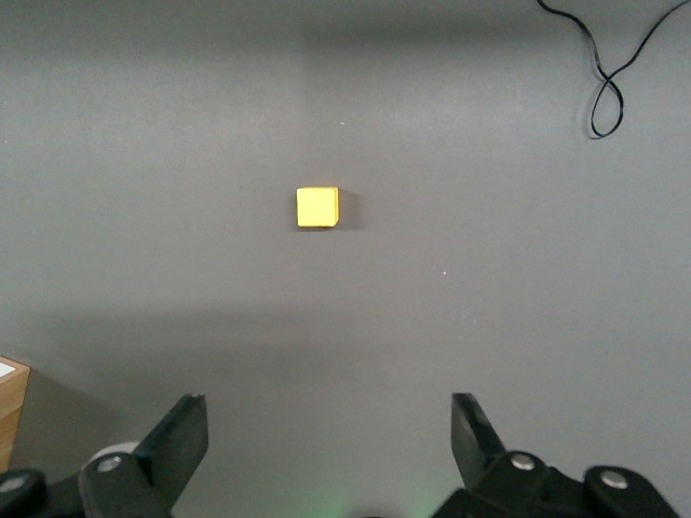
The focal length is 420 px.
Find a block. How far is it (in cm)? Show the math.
Pixel: (317, 202)
Edge pixels: (297, 207), (338, 207)
Size in pixels = 338 − 297 = 41 px
Physical size ≈ 5.4 cm
Depth = focal length × physical size ÷ size in pixels = 420 × 5.4 ÷ 41 = 55.3 cm
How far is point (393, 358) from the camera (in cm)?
64.0
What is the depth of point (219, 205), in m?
0.618
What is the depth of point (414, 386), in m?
0.645
